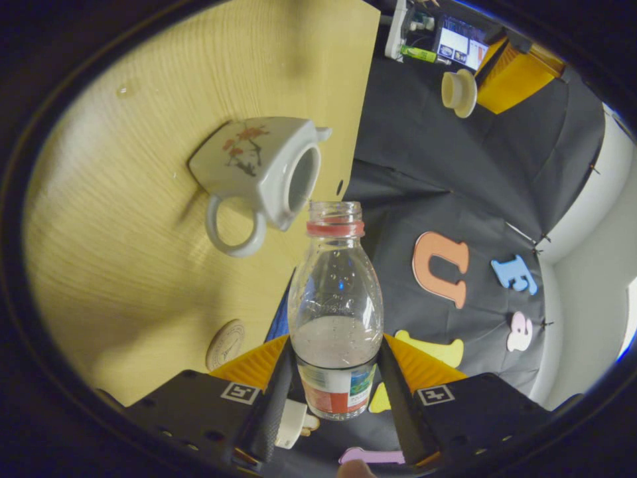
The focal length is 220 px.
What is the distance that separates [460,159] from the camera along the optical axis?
77.6 centimetres

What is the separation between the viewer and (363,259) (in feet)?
0.381

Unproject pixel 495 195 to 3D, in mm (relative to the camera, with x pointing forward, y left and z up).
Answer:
(762, -818, 262)

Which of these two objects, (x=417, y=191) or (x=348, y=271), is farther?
(x=417, y=191)

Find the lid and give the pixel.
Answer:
[459, 93]

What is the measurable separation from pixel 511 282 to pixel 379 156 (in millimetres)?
852

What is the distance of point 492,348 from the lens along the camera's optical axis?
0.530 m

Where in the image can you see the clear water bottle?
(334, 299)

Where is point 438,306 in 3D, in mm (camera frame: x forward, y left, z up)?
(660, -430, -265)

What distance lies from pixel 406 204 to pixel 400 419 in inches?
32.41

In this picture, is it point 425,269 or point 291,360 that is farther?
point 425,269

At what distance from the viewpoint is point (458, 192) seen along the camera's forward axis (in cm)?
82.0

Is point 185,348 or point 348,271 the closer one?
point 348,271

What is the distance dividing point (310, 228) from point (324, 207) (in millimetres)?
15

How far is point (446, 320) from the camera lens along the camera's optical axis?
2.050 feet

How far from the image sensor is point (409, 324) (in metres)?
0.622

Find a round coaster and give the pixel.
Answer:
[225,343]

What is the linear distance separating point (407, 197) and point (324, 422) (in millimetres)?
939

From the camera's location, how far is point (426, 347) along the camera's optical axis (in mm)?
565

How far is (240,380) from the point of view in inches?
3.10
